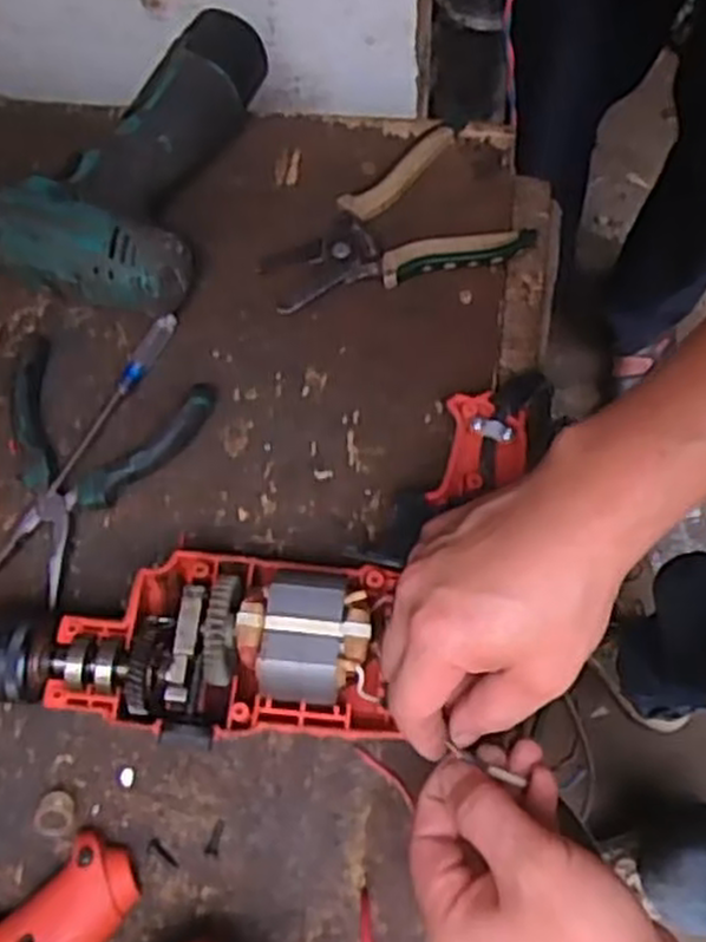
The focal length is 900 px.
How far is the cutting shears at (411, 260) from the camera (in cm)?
54.5
